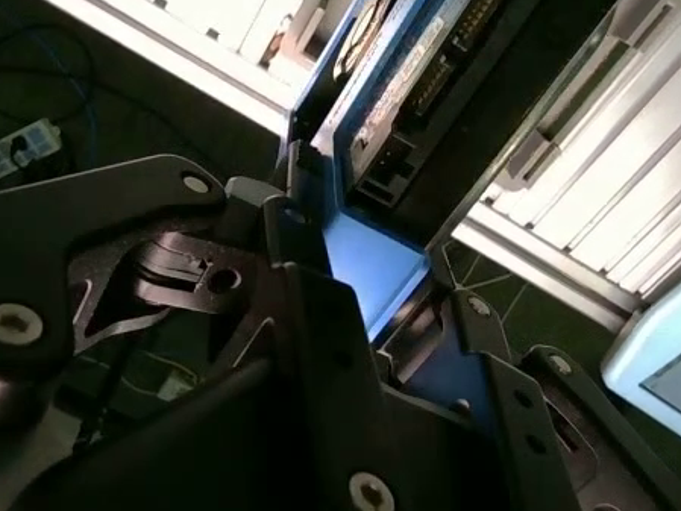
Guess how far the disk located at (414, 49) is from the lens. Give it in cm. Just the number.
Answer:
13.2
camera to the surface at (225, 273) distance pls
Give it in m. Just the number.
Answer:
0.111
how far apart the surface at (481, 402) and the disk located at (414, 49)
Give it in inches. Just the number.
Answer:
3.1
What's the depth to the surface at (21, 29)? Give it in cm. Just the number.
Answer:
120.1
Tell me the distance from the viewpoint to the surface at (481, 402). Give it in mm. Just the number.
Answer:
98
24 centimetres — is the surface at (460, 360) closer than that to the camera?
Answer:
yes
